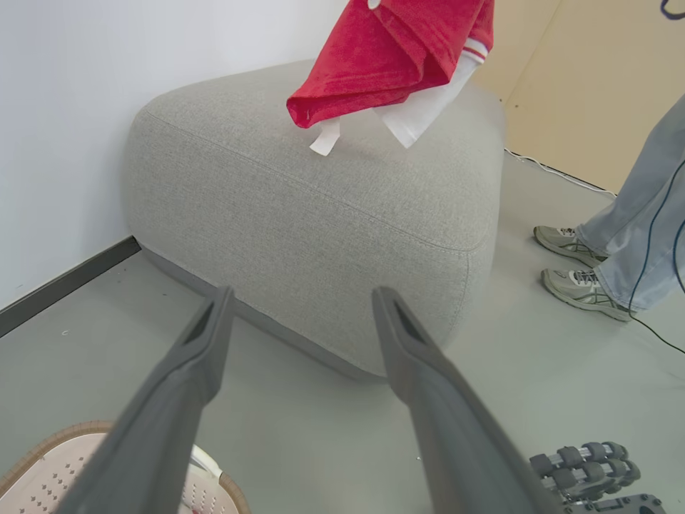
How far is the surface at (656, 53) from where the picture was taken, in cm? 143.2 centimetres
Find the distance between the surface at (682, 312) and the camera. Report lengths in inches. 44.4 inches
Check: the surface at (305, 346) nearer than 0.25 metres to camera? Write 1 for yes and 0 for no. 0
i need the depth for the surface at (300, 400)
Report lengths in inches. 22.0 inches
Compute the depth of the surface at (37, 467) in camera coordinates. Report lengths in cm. 28.2 centimetres
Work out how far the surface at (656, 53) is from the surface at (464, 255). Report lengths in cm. 172.6 centimetres
